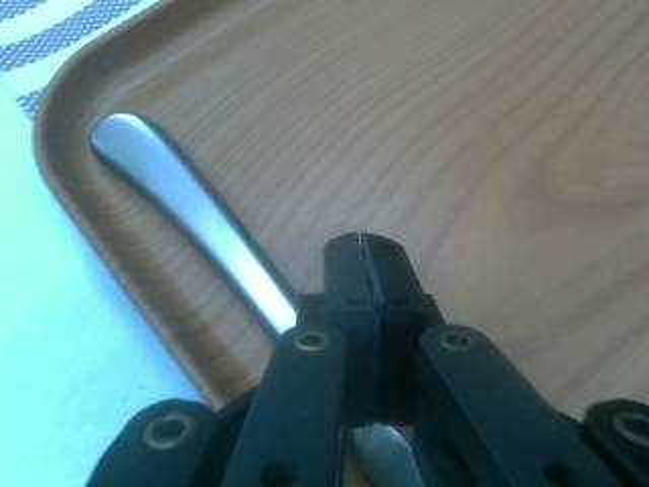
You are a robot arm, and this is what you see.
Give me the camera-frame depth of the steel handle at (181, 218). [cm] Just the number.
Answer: 11.7
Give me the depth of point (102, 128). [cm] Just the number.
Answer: 12.5
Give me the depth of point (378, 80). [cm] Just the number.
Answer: 13.8
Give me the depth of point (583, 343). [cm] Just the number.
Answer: 11.4
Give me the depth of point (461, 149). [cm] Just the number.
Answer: 13.1
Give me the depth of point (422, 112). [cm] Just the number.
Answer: 13.4
